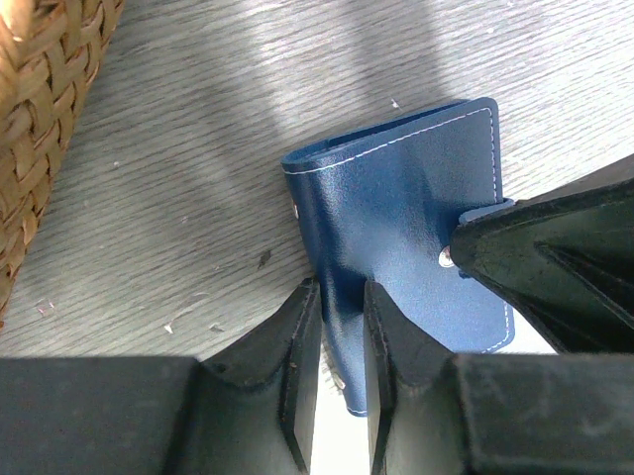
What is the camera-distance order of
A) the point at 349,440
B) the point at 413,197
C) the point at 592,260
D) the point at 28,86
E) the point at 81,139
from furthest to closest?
the point at 349,440, the point at 413,197, the point at 81,139, the point at 592,260, the point at 28,86

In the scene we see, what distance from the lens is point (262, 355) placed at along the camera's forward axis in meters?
0.083

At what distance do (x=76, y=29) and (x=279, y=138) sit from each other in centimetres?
6.6

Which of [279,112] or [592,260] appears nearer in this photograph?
[592,260]

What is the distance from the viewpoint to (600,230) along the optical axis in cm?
9.0

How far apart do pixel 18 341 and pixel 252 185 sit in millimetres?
79

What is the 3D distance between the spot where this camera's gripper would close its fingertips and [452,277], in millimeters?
44

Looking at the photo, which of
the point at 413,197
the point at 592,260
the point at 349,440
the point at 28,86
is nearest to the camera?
the point at 28,86

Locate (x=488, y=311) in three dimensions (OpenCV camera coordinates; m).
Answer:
(0.070, 0.030, 0.169)

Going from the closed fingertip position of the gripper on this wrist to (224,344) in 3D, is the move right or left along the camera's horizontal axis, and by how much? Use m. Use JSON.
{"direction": "left", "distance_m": 0.039}

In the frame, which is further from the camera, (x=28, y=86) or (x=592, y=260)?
(x=592, y=260)

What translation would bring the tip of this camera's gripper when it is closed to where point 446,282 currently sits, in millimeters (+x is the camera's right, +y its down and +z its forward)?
(41, -2, 7)

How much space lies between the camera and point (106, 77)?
11.3cm

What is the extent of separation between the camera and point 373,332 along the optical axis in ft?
0.324

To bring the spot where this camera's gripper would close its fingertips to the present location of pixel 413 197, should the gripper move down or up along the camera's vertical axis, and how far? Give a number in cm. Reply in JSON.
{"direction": "up", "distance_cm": 3.2}

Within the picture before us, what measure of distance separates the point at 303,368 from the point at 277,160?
0.227 ft

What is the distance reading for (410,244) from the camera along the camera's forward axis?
0.475ft

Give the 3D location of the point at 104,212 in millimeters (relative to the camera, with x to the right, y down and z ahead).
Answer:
(-59, -7, 123)

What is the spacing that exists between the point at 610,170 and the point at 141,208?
123 millimetres

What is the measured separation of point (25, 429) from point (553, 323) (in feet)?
0.382

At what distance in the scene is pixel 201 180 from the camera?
0.129 metres

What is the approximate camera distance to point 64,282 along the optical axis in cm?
12.5

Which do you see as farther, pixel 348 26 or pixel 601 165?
pixel 601 165

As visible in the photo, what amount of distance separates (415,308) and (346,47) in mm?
92

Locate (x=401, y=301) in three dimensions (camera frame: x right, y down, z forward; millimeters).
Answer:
(31, 23, 152)

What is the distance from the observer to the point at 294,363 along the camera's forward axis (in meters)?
0.080

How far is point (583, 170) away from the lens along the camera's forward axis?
0.608ft
